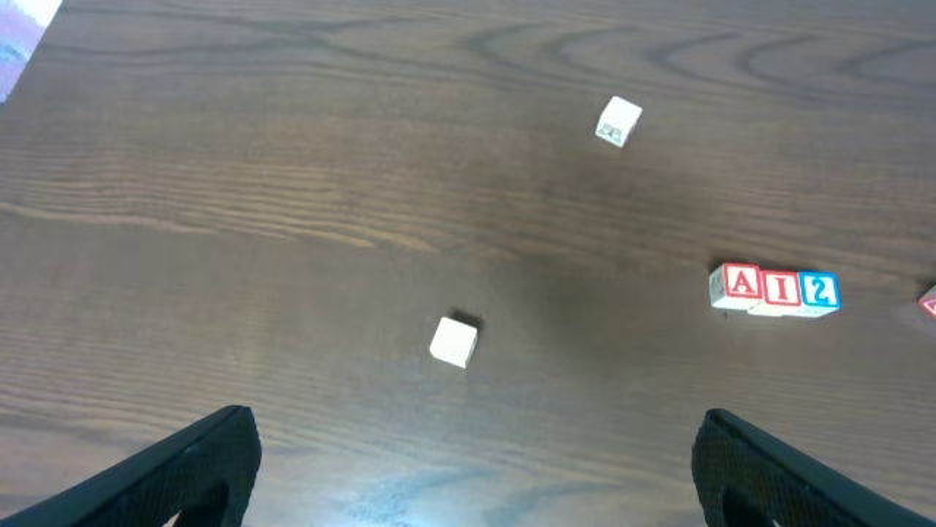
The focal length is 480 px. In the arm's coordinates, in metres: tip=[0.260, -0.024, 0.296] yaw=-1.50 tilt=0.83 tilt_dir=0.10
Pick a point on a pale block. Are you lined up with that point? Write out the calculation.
Pale block: at (457, 335)
Going straight down, the gripper lands at: (479, 446)
Gap right in the image ≈ -0.018 m
Gap up in the image ≈ 0.083 m
Image right, in the arm's axes = (cos(yaw), sin(yaw)) = (cos(-1.50), sin(-1.50)) = (0.071, -0.997)
Image up, in the arm's axes = (-sin(yaw), cos(yaw)) = (0.997, 0.071)
Move = gap right × image right + gap up × image up = -0.018 × (0.071, -0.997) + 0.083 × (0.997, 0.071) = (0.081, 0.024) m
Goal = tip + move = (0.260, -0.024) + (0.081, 0.024) = (0.341, 0.000) m
Distance to move = √(0.081² + 0.024²) = 0.084 m
Lined up (within 0.02 m)? 0.084 ≥ 0.02, so no
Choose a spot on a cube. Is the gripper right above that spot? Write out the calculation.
Cube: at (619, 117)
Going straight down, the gripper lands at: (479, 446)
Gap right in the image ≈ 0.132 m
Gap up in the image ≈ 0.291 m
Image right, in the arm's axes = (cos(yaw), sin(yaw)) = (cos(-1.50), sin(-1.50)) = (0.071, -0.997)
Image up, in the arm's axes = (-sin(yaw), cos(yaw)) = (0.997, 0.071)
Move = gap right × image right + gap up × image up = 0.132 × (0.071, -0.997) + 0.291 × (0.997, 0.071) = (0.299, -0.111) m
Goal = tip + move = (0.260, -0.024) + (0.299, -0.111) = (0.559, -0.135) m
Distance to move = √(0.299² + (-0.111)²) = 0.319 m
Lined up (within 0.02 m)? 0.319 ≥ 0.02, so no
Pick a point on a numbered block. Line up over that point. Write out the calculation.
Numbered block: at (781, 302)
Going straight down, the gripper lands at: (479, 446)
Gap right in the image ≈ 0.244 m
Gap up in the image ≈ 0.109 m
Image right, in the arm's axes = (cos(yaw), sin(yaw)) = (cos(-1.50), sin(-1.50)) = (0.071, -0.997)
Image up, in the arm's axes = (-sin(yaw), cos(yaw)) = (0.997, 0.071)
Move = gap right × image right + gap up × image up = 0.244 × (0.071, -0.997) + 0.109 × (0.997, 0.071) = (0.126, -0.236) m
Goal = tip + move = (0.260, -0.024) + (0.126, -0.236) = (0.386, -0.260) m
Distance to move = √(0.126² + (-0.236)²) = 0.268 m
Lined up before moving (within 0.02 m)? 0.268 ≥ 0.02, so no
